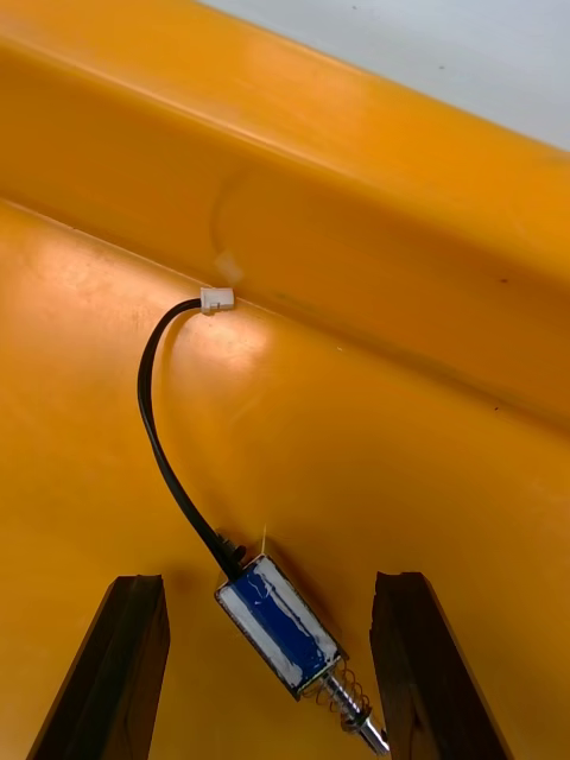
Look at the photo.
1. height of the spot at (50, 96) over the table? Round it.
approximately 6 centimetres
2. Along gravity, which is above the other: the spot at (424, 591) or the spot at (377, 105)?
the spot at (377, 105)
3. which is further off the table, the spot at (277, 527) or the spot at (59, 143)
the spot at (59, 143)
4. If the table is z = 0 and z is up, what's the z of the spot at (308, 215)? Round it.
approximately 6 centimetres
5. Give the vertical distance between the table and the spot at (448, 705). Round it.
approximately 5 centimetres
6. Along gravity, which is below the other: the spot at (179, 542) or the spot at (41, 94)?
the spot at (179, 542)
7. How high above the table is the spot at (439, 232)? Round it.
approximately 6 centimetres
